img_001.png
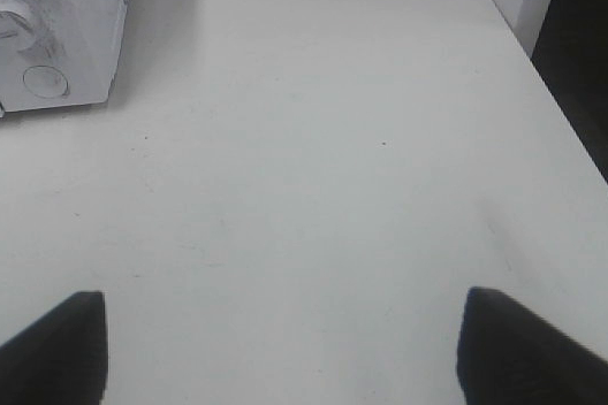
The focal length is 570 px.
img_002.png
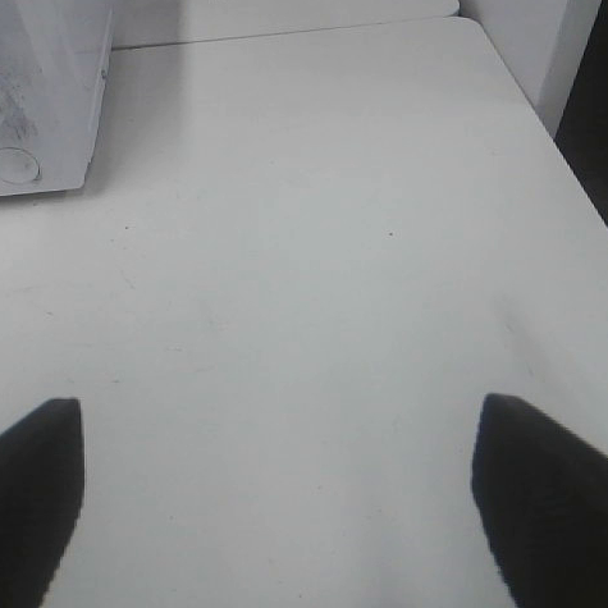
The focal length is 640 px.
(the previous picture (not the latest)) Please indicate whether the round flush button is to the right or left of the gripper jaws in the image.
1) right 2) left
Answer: 2) left
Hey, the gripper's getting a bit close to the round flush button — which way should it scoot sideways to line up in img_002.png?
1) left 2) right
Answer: 1) left
